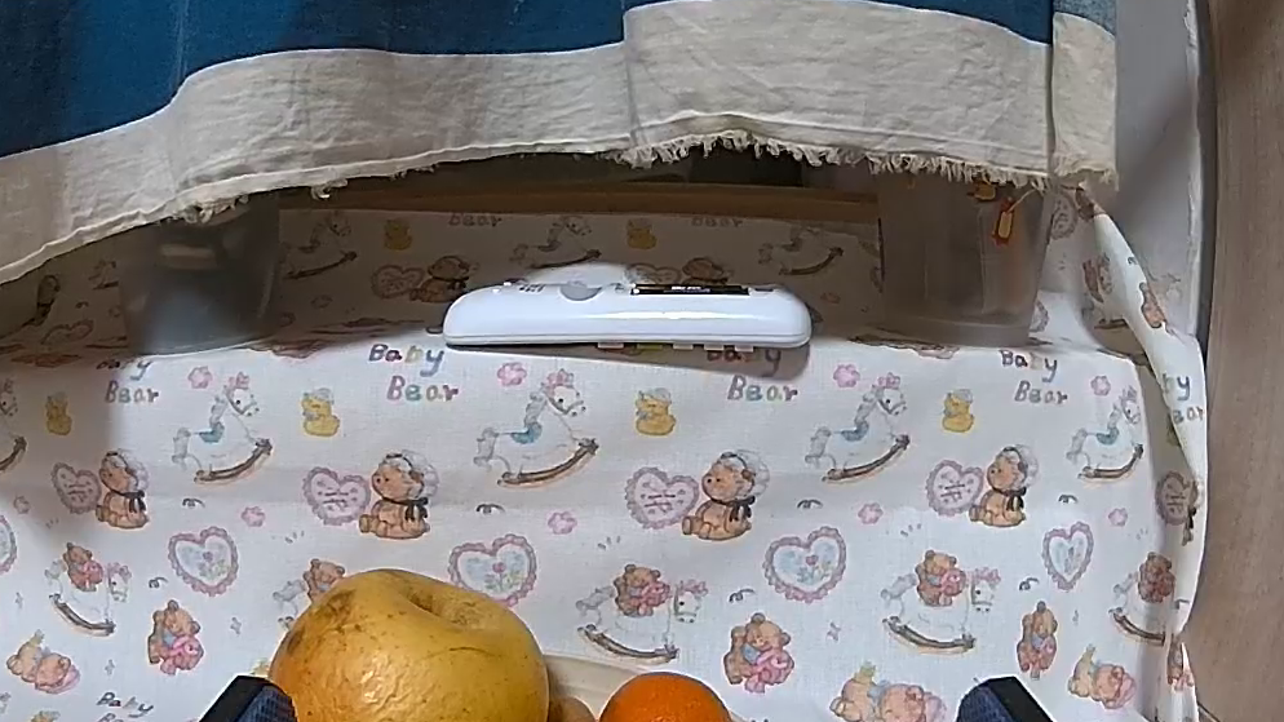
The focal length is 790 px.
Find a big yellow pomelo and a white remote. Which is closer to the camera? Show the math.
Big yellow pomelo: pixel (417, 685), depth: about 20.4 cm
White remote: pixel (525, 311), depth: about 29.6 cm
Comparison: 20.4 < 29.6
Closer: big yellow pomelo
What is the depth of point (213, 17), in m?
0.210
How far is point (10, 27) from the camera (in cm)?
19.2
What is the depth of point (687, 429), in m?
0.310
